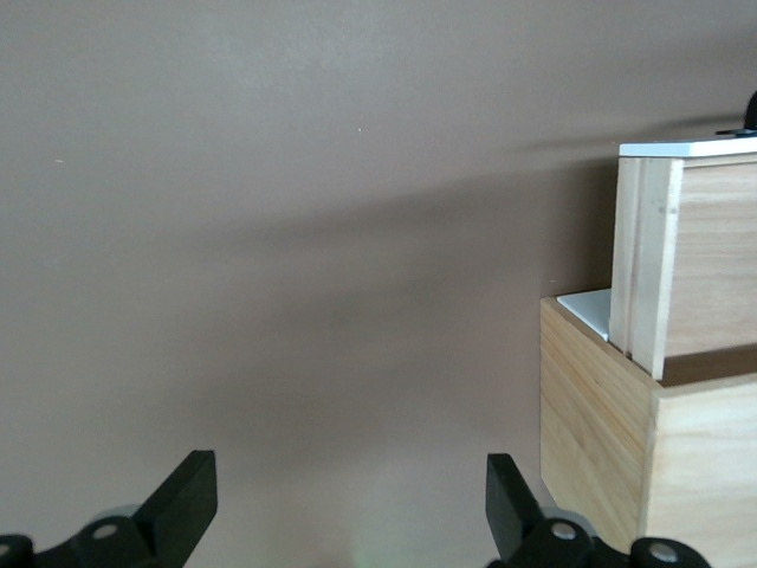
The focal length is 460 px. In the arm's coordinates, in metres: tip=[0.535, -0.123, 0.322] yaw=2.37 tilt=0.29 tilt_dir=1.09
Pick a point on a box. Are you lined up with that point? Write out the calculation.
Box: pixel (614, 438)
Spot straight below the gripper: (343, 232)
Gap right in the picture ~ 0.226 m
Gap up in the picture ~ -0.149 m
Picture right, in the arm's axes = (cos(yaw), sin(yaw)) = (cos(2.37), sin(2.37)) = (-0.717, 0.697)
Picture up, in the arm's axes = (-sin(yaw), cos(yaw)) = (-0.697, -0.717)
Move = gap right * picture right + gap up * picture up = 0.226 * (-0.717, 0.697) + (-0.149) * (-0.697, -0.717) = (-0.058, 0.264) m
New position = tip + move = (0.535, -0.123) + (-0.058, 0.264) = (0.477, 0.141) m
Distance to move = sqrt((-0.058)**2 + 0.264**2) = 0.270 m
Lined up (within 0.02 m)? 0.270 >= 0.02, so no
